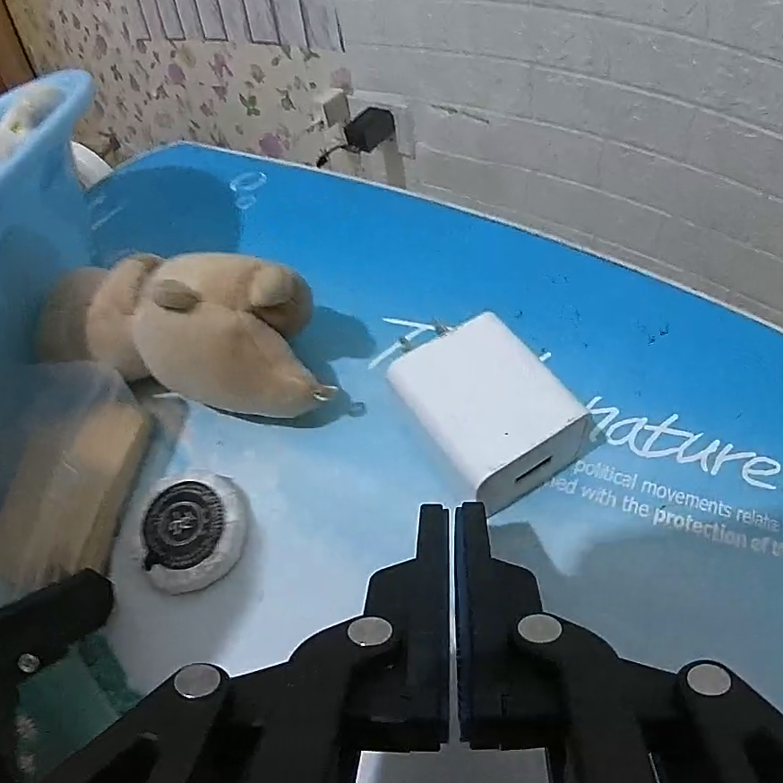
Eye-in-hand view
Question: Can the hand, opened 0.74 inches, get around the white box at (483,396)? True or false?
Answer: false

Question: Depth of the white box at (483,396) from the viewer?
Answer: Roughly 15.3 centimeters from the viewpoint.

